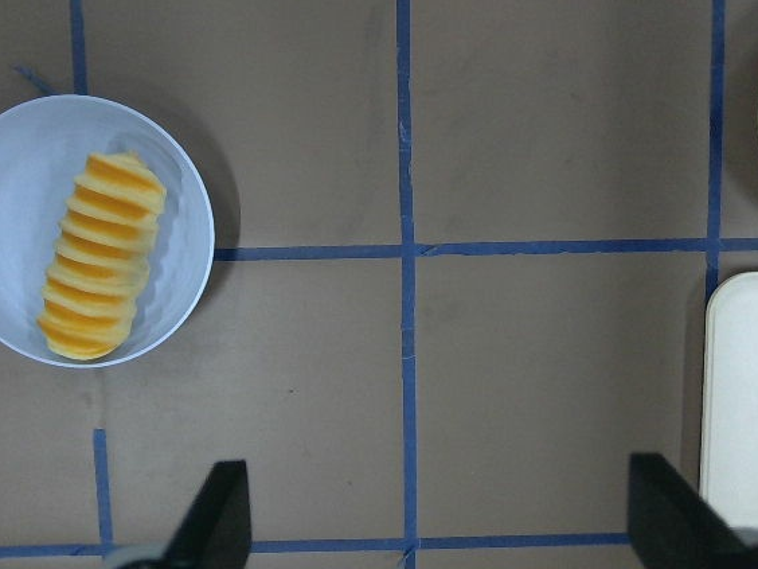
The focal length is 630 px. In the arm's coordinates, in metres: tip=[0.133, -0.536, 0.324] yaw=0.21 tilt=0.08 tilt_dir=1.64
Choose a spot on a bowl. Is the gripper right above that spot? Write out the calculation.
Bowl: pixel (16, 168)
Where the gripper would land: (401, 306)
Gap right in the image ≈ -0.290 m
Gap up in the image ≈ 0.113 m
Image right, in the arm's axes = (cos(yaw), sin(yaw)) = (cos(0.21), sin(0.21)) = (0.978, 0.208)
Image up, in the arm's axes = (-sin(yaw), cos(yaw)) = (-0.208, 0.978)
Move = gap right × image right + gap up × image up = -0.290 × (0.978, 0.208) + 0.113 × (-0.208, 0.978) = (-0.307, 0.050) m
Goal = tip + move = (0.133, -0.536) + (-0.307, 0.050) = (-0.174, -0.486) m
Length of the move = √((-0.307)² + 0.050²) = 0.311 m
Lined up (within 0.02 m)? 0.311 ≥ 0.02, so no
